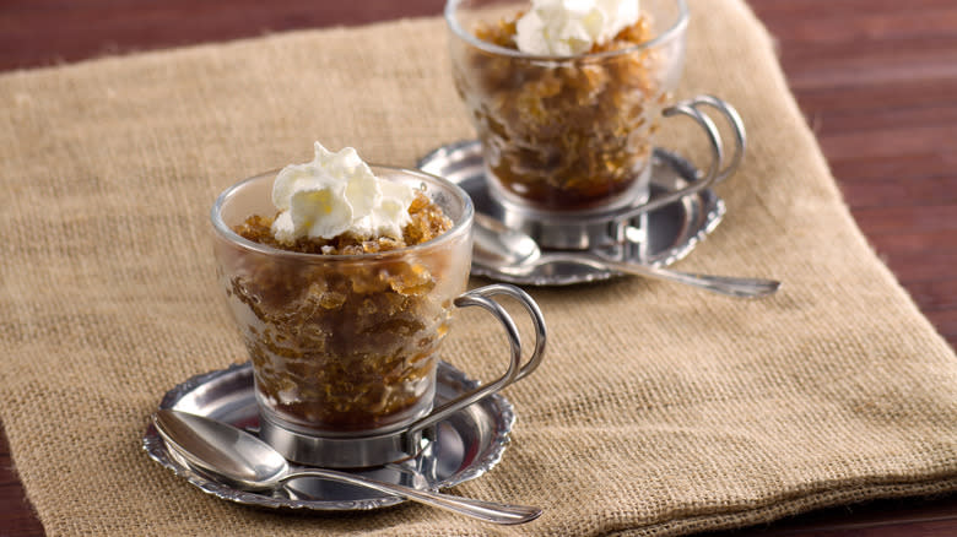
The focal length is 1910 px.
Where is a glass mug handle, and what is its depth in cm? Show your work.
Position in the image: (514, 346)
Endpoints: (414, 433), (528, 294)
Size in the image = √((528 - 414)² + (433 - 294)²) = 180 px
True size ≈ 5.7 cm
Distance = focal length · true size / size in the image = 1910 · 5.7 / 180 = 60.5 cm
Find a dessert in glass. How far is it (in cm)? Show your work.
Position in the image: (342, 296)
Endpoints: (342, 465), (347, 148)
Size in the image = √((347 - 342)² + (465 - 148)²) = 317 px
True size ≈ 10.0 cm
Distance = focal length · true size / size in the image = 1910 · 10.0 / 317 = 60.3 cm
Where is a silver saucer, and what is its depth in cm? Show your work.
Position in the image: (433, 465)
Endpoints: (142, 439), (503, 450)
Size in the image = √((503 - 142)² + (450 - 439)²) = 361 px
True size ≈ 12.0 cm
Distance = focal length · true size / size in the image = 1910 · 12.0 / 361 = 63.5 cm
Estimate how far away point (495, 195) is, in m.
0.82
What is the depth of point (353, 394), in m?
0.61
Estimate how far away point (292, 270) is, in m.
0.59
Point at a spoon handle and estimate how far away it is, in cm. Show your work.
Position in the image: (433, 498)
Endpoints: (286, 476), (536, 517)
Size in the image = √((536 - 286)² + (517 - 476)²) = 253 px
True size ≈ 7.7 cm
Distance = focal length · true size / size in the image = 1910 · 7.7 / 253 = 58.1 cm
